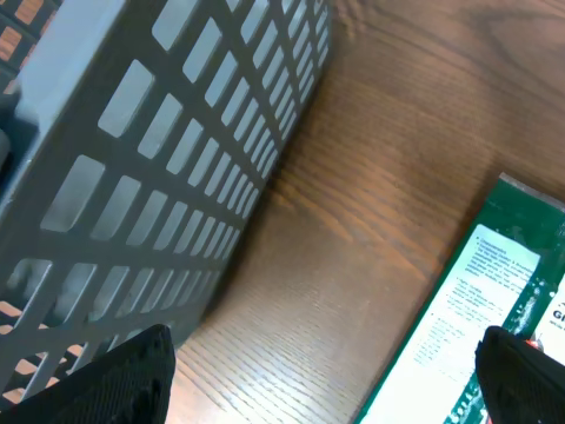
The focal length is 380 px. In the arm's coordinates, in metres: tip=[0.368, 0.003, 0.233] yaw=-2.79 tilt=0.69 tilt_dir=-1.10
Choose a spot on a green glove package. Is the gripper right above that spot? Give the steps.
Green glove package: at (547, 276)
Spot straight below the gripper: (346, 316)
Offset right in the image: about 0.150 m
Offset up in the image: about 0.032 m
Image right, in the arm's axes = (cos(yaw), sin(yaw)) = (cos(-2.79), sin(-2.79)) = (-0.939, -0.344)
Image up, in the arm's axes = (-sin(yaw), cos(yaw)) = (0.344, -0.939)
Move = offset right * image right + offset up * image up = 0.150 * (-0.939, -0.344) + 0.032 * (0.344, -0.939) = (-0.130, -0.082) m
Target = tip + move = (0.368, 0.003) + (-0.130, -0.082) = (0.238, -0.079) m
Length of the move = sqrt((-0.130)^2 + (-0.082)^2) = 0.154 m
Lined up (within 0.02 m)? 0.154 >= 0.02, so no
